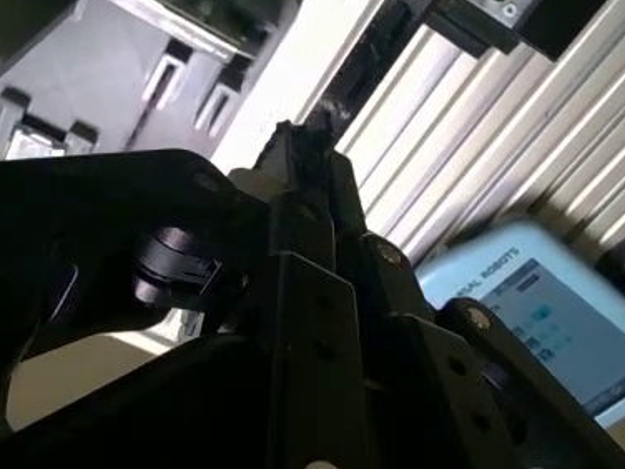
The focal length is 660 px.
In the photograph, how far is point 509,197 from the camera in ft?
1.528

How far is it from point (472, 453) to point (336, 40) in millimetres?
355

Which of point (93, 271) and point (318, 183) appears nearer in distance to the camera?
point (93, 271)

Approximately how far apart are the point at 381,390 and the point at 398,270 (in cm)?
3.1

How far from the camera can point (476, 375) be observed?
0.092 metres

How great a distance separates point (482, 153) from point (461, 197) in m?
0.035

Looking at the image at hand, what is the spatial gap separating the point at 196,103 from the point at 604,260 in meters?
0.319

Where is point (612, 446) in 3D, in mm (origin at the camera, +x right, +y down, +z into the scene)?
(43, 30, 97)

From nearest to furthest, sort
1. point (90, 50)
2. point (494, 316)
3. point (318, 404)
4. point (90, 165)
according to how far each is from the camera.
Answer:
point (318, 404)
point (90, 165)
point (494, 316)
point (90, 50)

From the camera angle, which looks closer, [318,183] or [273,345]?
[273,345]

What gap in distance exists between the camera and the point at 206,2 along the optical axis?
0.338m

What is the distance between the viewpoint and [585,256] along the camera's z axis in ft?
1.625

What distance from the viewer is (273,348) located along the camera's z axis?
8.0 cm

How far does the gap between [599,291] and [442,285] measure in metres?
0.111

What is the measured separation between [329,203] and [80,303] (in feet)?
0.198

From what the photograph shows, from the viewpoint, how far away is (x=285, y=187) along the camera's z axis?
13.4 centimetres

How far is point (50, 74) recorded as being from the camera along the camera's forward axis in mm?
402

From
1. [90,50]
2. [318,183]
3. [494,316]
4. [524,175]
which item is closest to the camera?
[494,316]

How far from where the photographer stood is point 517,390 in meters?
0.105

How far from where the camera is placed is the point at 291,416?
7.0 centimetres

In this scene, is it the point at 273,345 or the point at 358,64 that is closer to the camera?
the point at 273,345

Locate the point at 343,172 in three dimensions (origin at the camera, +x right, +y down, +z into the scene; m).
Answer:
(0.007, -0.014, 0.148)

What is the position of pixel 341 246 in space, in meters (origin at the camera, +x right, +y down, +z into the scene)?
(0.006, 0.002, 0.129)
